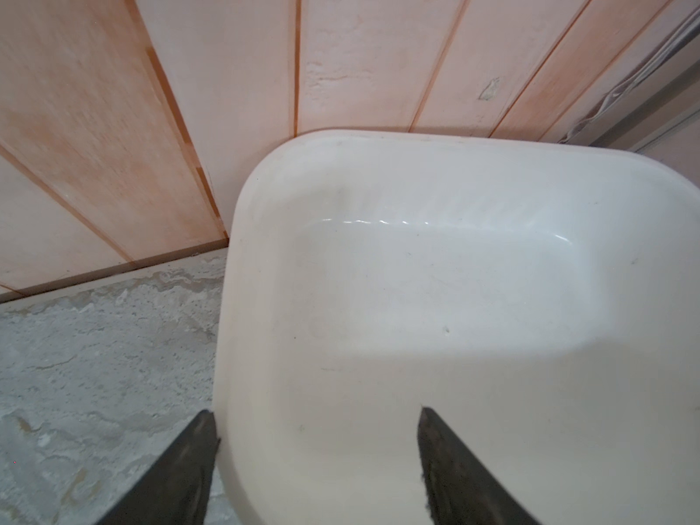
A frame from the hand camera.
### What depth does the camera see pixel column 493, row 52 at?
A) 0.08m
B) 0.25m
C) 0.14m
C)

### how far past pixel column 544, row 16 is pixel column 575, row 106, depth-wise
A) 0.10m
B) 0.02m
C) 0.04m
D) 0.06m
D)

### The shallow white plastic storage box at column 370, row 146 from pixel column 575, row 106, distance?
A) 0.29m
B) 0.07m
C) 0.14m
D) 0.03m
C)

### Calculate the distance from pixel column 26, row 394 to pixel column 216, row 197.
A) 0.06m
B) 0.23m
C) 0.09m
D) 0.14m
D)

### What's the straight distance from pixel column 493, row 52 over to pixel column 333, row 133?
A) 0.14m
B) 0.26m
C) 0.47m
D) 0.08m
D)

